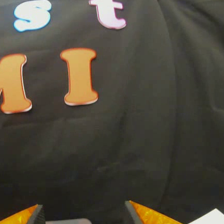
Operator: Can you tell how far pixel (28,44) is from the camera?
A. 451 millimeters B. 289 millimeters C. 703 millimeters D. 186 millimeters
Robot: C
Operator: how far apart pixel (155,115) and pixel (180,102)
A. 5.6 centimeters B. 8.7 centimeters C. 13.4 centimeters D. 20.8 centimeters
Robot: D
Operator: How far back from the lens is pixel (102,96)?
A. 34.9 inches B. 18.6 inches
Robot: A
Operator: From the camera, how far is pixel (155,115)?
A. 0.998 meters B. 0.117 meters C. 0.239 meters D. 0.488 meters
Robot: A
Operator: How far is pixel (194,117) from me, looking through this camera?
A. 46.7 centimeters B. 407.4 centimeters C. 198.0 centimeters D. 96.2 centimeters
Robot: D
